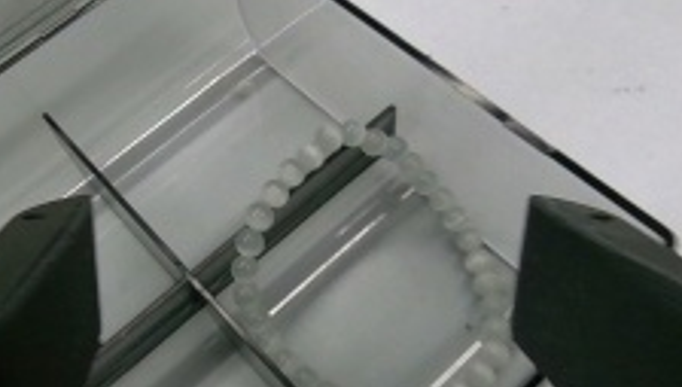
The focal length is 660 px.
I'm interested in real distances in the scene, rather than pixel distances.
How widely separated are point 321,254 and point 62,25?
8.0cm

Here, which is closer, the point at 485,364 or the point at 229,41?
the point at 485,364

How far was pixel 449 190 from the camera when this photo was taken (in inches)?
6.35

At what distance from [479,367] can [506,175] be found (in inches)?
1.70

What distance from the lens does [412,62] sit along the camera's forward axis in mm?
138

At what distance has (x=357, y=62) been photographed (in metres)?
0.153

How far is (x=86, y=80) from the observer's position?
0.187 meters

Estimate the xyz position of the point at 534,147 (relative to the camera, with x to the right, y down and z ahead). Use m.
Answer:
(0.035, -0.008, 0.126)

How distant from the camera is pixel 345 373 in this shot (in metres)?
0.148

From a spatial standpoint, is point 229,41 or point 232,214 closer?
point 232,214

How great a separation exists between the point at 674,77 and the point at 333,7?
0.320 ft

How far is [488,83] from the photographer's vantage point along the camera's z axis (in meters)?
0.187

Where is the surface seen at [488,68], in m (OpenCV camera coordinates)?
(0.040, -0.034, 0.189)

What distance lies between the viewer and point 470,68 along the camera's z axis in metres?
0.190

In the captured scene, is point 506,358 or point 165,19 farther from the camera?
point 165,19

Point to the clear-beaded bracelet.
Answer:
(372, 275)

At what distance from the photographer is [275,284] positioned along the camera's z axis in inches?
6.16

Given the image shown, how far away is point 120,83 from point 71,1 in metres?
0.041
